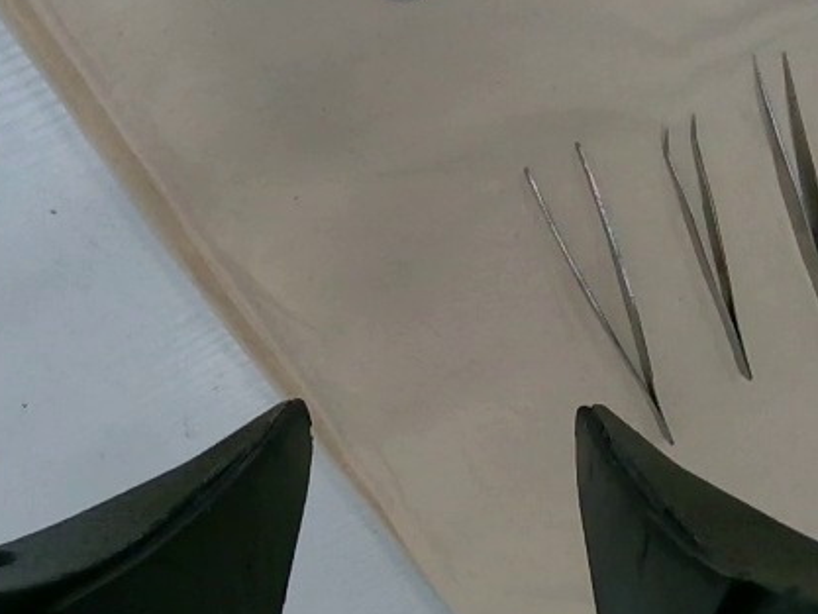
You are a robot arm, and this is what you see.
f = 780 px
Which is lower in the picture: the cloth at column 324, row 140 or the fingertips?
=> the fingertips
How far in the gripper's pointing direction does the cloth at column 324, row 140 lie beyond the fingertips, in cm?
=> about 13.4 centimeters
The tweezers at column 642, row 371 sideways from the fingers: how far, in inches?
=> 3.0 inches right
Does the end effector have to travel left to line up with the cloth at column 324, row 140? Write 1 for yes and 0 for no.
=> 1
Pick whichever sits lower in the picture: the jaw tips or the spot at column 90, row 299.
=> the jaw tips
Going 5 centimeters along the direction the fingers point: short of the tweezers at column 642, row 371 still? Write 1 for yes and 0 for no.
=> 1
